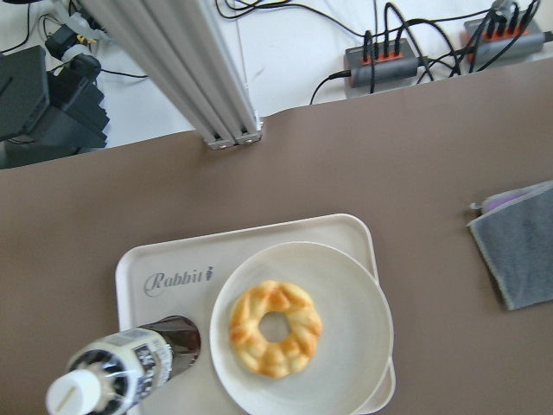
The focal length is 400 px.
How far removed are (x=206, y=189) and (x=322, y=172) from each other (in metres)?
0.147

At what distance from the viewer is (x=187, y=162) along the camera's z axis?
50.8 cm

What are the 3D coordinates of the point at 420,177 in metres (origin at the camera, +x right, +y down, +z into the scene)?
(0.171, -0.034, 0.479)

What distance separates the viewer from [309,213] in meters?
0.486

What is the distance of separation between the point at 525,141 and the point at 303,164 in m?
0.266

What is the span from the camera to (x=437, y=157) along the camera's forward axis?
1.579 ft

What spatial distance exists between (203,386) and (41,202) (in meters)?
0.311

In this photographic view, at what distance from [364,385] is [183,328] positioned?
19.9cm

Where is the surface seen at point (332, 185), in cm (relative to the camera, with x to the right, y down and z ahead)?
(6.7, -2.5, 48.8)

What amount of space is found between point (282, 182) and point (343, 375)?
230 millimetres

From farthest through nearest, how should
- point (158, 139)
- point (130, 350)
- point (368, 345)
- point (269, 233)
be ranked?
point (158, 139)
point (269, 233)
point (368, 345)
point (130, 350)

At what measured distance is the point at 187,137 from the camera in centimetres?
51.3

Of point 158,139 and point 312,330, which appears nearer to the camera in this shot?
point 312,330

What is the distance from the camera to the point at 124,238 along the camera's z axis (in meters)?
0.499

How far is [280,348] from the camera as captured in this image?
43.8cm

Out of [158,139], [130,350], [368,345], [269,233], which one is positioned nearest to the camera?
[130,350]

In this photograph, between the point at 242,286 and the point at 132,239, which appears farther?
the point at 132,239

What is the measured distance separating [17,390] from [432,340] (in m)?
0.502

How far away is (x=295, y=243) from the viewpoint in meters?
0.435

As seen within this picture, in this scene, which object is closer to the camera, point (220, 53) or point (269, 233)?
point (220, 53)

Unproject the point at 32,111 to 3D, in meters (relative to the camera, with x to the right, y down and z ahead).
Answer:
(-0.645, -0.250, 1.049)

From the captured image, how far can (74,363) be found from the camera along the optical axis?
0.958 feet

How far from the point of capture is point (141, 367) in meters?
0.315
